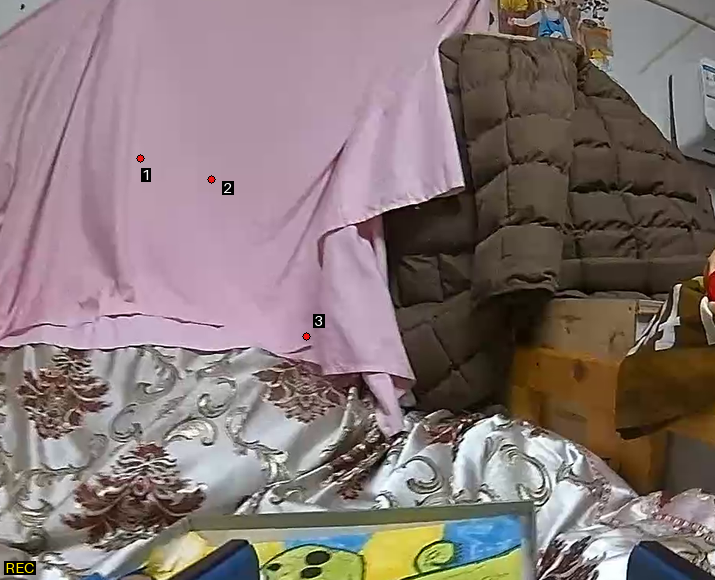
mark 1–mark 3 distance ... 0.52 meters.
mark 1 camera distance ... 1.13 meters.
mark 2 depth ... 1.16 meters.
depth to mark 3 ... 1.07 meters.
